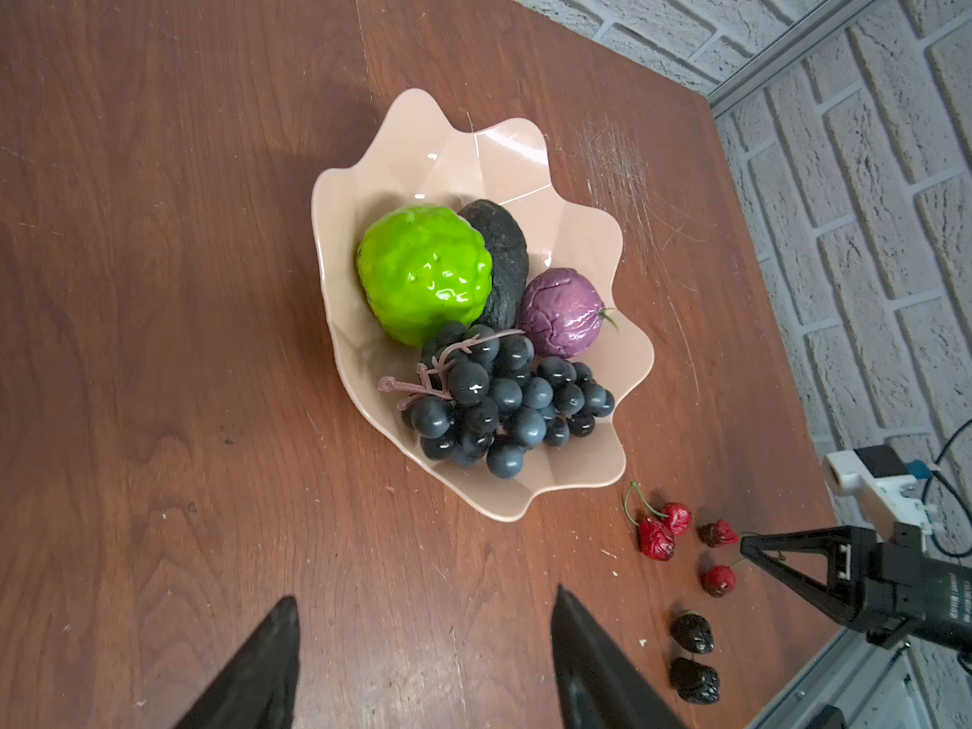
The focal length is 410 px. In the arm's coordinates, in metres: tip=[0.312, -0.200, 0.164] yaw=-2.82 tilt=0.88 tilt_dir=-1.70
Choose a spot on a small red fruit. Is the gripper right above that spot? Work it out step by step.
Small red fruit: at (718, 579)
Going straight down, the gripper lands at: (294, 556)
Error right in the picture ≈ 0.382 m
Error up in the picture ≈ -0.038 m
Picture right, in the arm's axes = (cos(yaw), sin(yaw)) = (cos(-2.82), sin(-2.82)) = (-0.949, -0.316)
Picture up, in the arm's axes = (-sin(yaw), cos(yaw)) = (0.316, -0.949)
Move = error right × picture right + error up × picture up = 0.382 × (-0.949, -0.316) + (-0.038) × (0.316, -0.949) = (-0.375, -0.085) m
New position = tip + move = (0.312, -0.200) + (-0.375, -0.085) = (-0.063, -0.285) m
Length of the move = √((-0.375)² + (-0.085)²) = 0.385 m
Lined up (within 0.02 m)? 0.385 ≥ 0.02, so no
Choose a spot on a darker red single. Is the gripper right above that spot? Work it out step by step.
Darker red single: at (717, 533)
Going straight down, the gripper lands at: (294, 556)
Error right in the picture ≈ 0.394 m
Error up in the picture ≈ -0.001 m
Picture right, in the arm's axes = (cos(yaw), sin(yaw)) = (cos(-2.82), sin(-2.82)) = (-0.949, -0.316)
Picture up, in the arm's axes = (-sin(yaw), cos(yaw)) = (0.316, -0.949)
Move = error right × picture right + error up × picture up = 0.394 × (-0.949, -0.316) + (-0.001) × (0.316, -0.949) = (-0.374, -0.124) m
New position = tip + move = (0.312, -0.200) + (-0.374, -0.124) = (-0.062, -0.324) m
Length of the move = √((-0.374)² + (-0.124)²) = 0.394 m
Lined up (within 0.02 m)? 0.394 ≥ 0.02, so no
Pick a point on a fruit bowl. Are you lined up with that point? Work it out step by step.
Fruit bowl: at (492, 158)
Going straight down, the gripper lands at: (294, 556)
Error right in the picture ≈ 0.114 m
Error up in the picture ≈ 0.261 m
Picture right, in the arm's axes = (cos(yaw), sin(yaw)) = (cos(-2.82), sin(-2.82)) = (-0.949, -0.316)
Picture up, in the arm's axes = (-sin(yaw), cos(yaw)) = (0.316, -0.949)
Move = error right × picture right + error up × picture up = 0.114 × (-0.949, -0.316) + 0.261 × (0.316, -0.949) = (-0.026, -0.284) m
New position = tip + move = (0.312, -0.200) + (-0.026, -0.284) = (0.286, -0.484) m
Length of the move = √((-0.026)² + (-0.284)²) = 0.285 m
Lined up (within 0.02 m)? 0.285 ≥ 0.02, so no
